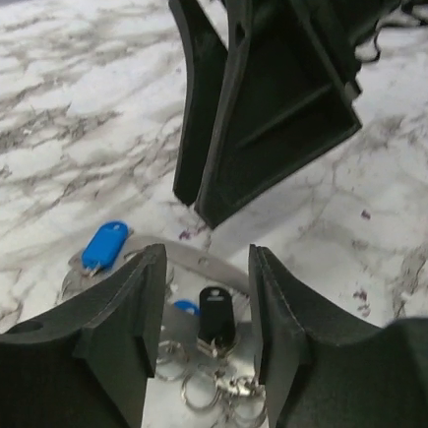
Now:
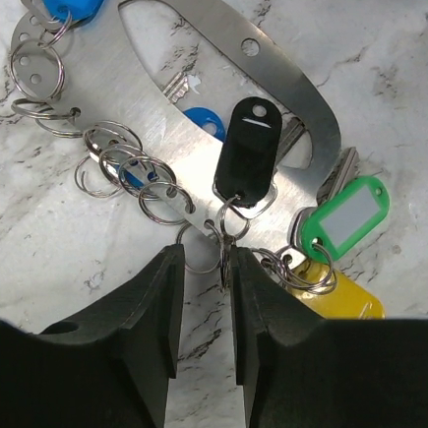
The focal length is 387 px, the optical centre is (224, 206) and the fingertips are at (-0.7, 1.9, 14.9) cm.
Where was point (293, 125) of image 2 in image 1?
[242, 297]
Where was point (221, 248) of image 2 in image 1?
[214, 381]
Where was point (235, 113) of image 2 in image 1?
[201, 297]
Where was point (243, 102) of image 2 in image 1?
[204, 290]
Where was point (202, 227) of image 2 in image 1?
[197, 370]
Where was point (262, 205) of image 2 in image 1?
[233, 345]
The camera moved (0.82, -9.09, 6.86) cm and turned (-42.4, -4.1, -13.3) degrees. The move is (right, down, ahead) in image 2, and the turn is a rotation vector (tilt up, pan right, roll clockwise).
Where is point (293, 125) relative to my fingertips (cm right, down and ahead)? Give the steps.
Same point in image 1: (242, 297)
Lens distortion: small
Corrected for the turn = (242, 297) rotated by (42.4, 4.1, 13.3) degrees = (288, -1)
Parallax in y = -1 - 125 = -126 px
Pixels from centre = -1 - 206 = -207 px
Depth = (focal length * move down - pixels from centre * move ahead) / parallax = (387 * (-9.09) - (-207) * 6.86) / (-126) = (-3517.83 - (-1420.02)) / (-126) = -2097.81 / (-126) = 16.6 cm
Right of the camera = (x - centre x) * depth / focal length = (293 - 224) * 16.6 / 387 = 3.0 cm
Down from the camera = (y - centre y) * depth / focal length = (125 - 206) * 16.6 / 387 = -3.5 cm
Offset = (right, down, depth) - fingertips = (3.0, -3.5, 16.6) - (-0.7, 1.9, 14.9) = (3.7, -5.4, 1.7) cm
If I closed now, would that point be between the fingertips? no
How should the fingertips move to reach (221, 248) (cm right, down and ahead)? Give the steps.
Same point in image 1: (214, 381)
Lens distortion: small
Corrected for the turn = (214, 381) rotated by (42.4, 4.1, 13.3) degrees = (238, 79)
Parallax in y = 79 - 248 = -169 px
Pixels from centre = 79 - 206 = -127 px
Depth = (focal length * move down - pixels from centre * move ahead) / parallax = (387 * (-9.09) - (-127) * 6.86) / (-169) = (-3517.83 - (-871.22)) / (-169) = -2646.61 / (-169) = 15.7 cm
Right of the camera = (x - centre x) * depth / focal length = (221 - 224) * 15.7 / 387 = -0.1 cm
Down from the camera = (y - centre y) * depth / focal length = (248 - 206) * 15.7 / 387 = 1.7 cm
Offset = (right, down, depth) - fingertips = (-0.1, 1.7, 15.7) - (-0.7, 1.9, 14.9) = (0.6, -0.2, 0.8) cm
If I closed now, would that point be between the fingertips? maybe
